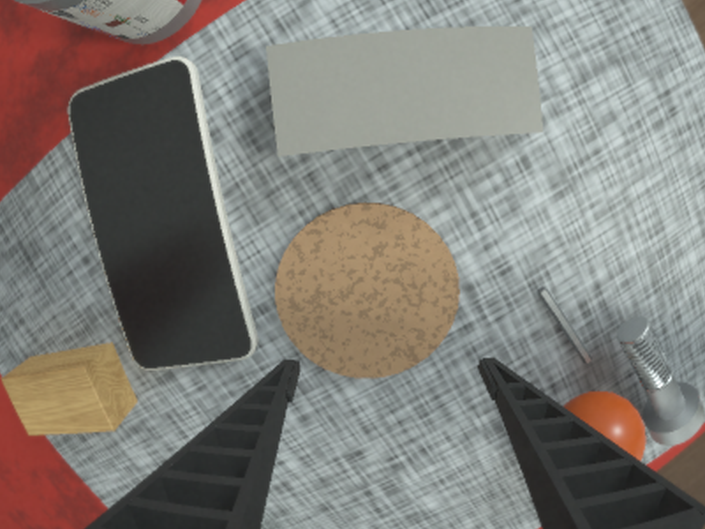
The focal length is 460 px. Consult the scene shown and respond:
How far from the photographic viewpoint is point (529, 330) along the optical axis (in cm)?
22.7

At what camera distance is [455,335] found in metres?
0.228

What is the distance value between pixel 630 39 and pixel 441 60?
0.375 feet

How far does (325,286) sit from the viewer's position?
0.713 ft

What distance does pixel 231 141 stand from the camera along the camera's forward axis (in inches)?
8.04

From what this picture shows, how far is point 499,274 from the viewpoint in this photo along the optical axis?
0.719 feet

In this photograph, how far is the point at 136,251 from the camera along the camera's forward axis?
0.689 ft

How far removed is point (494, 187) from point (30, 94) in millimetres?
251

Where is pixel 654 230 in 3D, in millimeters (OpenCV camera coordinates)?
(163, -17, 212)

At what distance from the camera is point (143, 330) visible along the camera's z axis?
0.221 m

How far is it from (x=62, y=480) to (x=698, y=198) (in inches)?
17.88

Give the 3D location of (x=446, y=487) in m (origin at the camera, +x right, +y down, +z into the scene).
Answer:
(0.056, 0.136, 0.254)

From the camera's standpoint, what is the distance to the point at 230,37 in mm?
191

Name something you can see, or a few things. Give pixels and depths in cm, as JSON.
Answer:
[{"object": "coaster", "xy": [367, 290], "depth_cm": 21.8}, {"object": "bolt", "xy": [660, 385], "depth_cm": 20.6}, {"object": "block", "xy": [404, 87], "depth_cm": 17.0}, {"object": "phone", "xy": [161, 217], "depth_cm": 20.6}]
